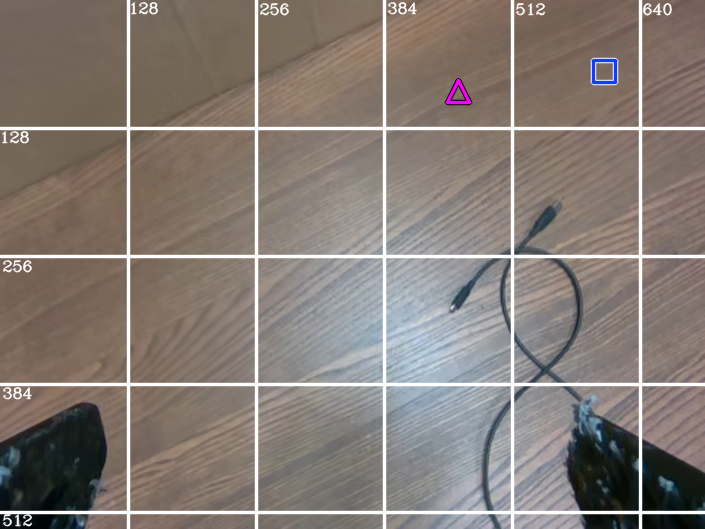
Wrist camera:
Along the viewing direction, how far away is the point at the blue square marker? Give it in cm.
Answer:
59.4cm
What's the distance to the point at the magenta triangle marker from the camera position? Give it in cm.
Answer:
60.0cm
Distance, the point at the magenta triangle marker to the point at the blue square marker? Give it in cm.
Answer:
18.1cm
